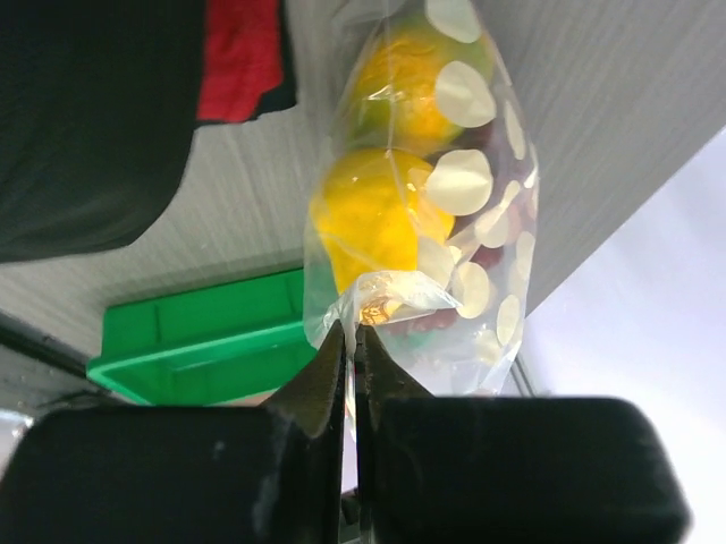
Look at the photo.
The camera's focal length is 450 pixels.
Measured from the camera, the spot at pixel (84, 213) is 10.8 centimetres away.
When the spot at pixel (102, 245) and the spot at pixel (251, 171) are compared by camera distance, the farther is the spot at pixel (251, 171).
Relative to the camera, the spot at pixel (677, 314) sits at a depth of 57.0 centimetres.
